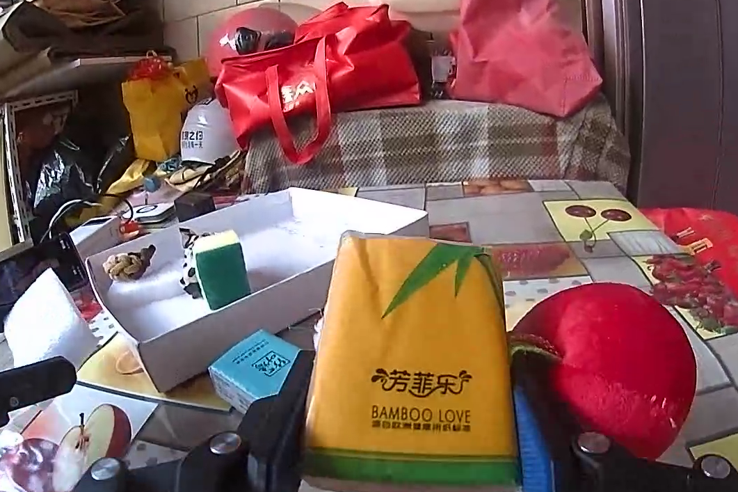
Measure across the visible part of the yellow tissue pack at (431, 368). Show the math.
True span ≈ 4.8 cm
Edge pixels: (314, 360), (511, 375)
Apparent span = sqrt((511 - 314)^2 + (375 - 360)^2) = 198 px
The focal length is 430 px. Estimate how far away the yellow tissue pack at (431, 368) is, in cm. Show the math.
Distance = focal length * true span / apparent span = 430 * 4.8 / 198 = 10.4 cm
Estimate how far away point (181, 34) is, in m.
1.059
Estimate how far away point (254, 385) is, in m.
0.224
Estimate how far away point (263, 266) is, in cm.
43.6
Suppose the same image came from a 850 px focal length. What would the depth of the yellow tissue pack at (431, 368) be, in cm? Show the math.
Distance = focal length * true span / apparent span = 850 * 4.8 / 198 = 20.6 cm
